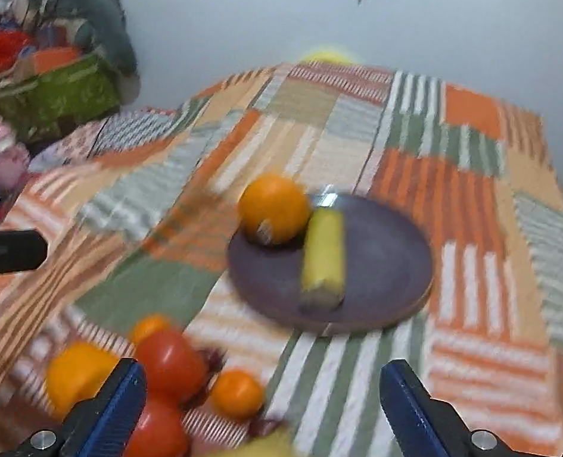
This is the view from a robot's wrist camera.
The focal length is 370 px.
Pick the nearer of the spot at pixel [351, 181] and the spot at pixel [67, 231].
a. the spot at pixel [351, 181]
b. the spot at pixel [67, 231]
b
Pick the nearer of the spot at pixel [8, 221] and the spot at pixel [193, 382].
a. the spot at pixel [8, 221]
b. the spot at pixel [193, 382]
b
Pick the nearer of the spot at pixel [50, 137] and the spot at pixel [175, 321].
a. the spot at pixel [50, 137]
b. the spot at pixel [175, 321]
b
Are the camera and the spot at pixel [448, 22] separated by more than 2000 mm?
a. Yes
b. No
b
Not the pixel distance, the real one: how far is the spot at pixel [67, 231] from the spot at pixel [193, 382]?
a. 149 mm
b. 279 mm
b
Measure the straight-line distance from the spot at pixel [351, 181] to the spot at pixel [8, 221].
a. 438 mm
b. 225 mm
a
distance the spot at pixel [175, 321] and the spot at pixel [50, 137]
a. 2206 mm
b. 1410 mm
b
